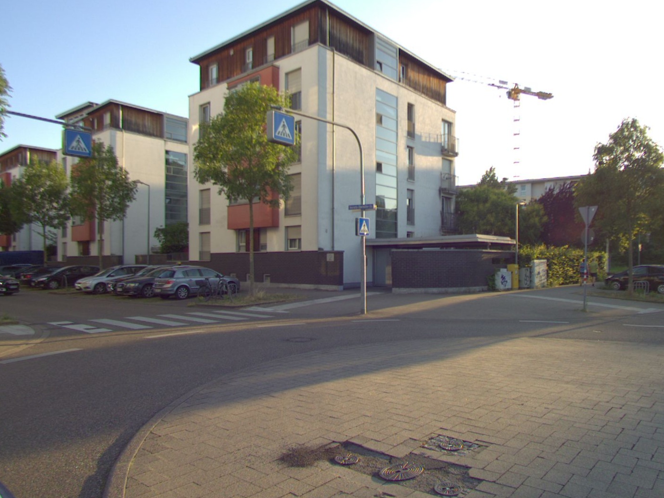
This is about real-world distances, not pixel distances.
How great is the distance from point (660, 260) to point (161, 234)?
219 ft

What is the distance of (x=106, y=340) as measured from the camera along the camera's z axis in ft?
34.8

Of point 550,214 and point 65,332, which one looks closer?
point 65,332

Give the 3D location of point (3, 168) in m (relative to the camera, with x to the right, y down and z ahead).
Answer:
(-42.96, -10.28, 66.18)

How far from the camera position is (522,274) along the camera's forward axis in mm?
24241

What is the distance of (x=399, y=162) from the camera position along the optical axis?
30.0 m

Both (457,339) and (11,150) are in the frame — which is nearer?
(457,339)

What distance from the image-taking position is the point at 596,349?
8.97 metres

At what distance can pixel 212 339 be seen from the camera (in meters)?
10.6

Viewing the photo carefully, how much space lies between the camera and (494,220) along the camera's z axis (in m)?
30.3

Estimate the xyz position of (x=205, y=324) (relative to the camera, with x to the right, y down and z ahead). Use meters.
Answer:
(-3.59, 2.10, 13.86)

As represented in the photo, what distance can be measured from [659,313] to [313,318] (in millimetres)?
12696

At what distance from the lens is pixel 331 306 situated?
18.4 m

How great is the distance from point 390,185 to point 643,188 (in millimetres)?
14552

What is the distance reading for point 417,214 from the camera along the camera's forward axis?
103 ft

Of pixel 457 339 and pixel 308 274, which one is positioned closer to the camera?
pixel 457 339

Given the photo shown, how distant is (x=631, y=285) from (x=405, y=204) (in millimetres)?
13856

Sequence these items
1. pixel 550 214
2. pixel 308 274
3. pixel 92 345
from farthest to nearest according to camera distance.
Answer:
1. pixel 550 214
2. pixel 308 274
3. pixel 92 345

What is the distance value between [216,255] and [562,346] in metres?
24.7

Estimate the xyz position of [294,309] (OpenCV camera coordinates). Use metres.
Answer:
(-1.39, 2.21, 17.96)

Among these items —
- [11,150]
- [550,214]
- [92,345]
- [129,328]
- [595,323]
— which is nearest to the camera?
[92,345]

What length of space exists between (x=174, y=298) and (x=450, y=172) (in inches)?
869

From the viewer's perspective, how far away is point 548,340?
34.4 feet
